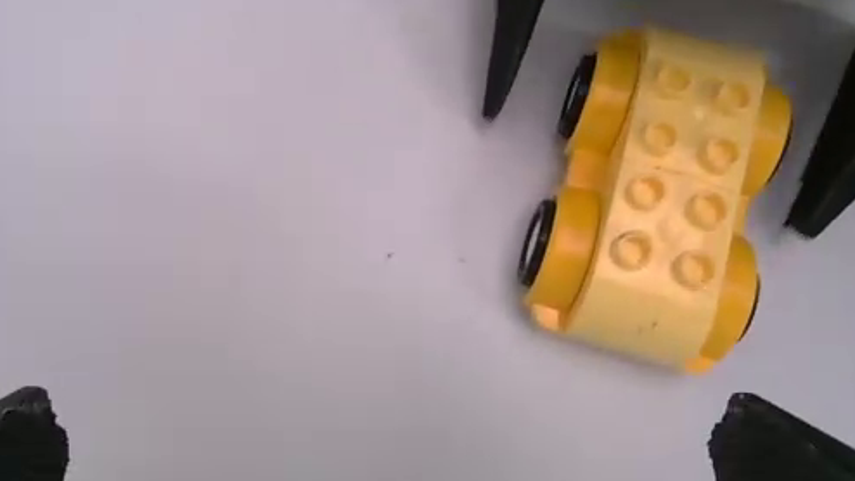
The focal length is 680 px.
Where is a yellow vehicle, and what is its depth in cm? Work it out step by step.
Position in the image: (637, 260)
Endpoints: (617, 352), (705, 44)
Apparent size = √((705 - 617)² + (352 - 44)²) = 320 px
Real size ≈ 8.8 cm
Depth = focal length · real size / apparent size = 680 · 8.8 / 320 = 18.7 cm
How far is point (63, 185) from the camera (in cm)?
22.7
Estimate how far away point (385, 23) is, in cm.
23.4
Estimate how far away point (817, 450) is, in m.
0.07
